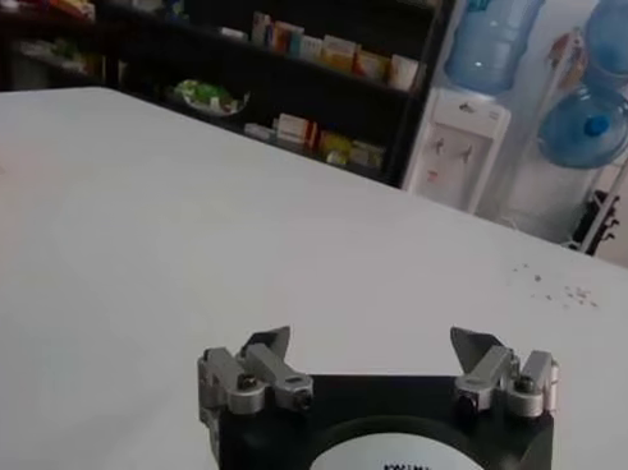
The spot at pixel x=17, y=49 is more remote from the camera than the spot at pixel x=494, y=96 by eighty-nine centimetres.
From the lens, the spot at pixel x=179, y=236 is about forty-five centimetres away.
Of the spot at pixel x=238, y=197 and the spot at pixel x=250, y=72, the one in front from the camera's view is the spot at pixel x=238, y=197.
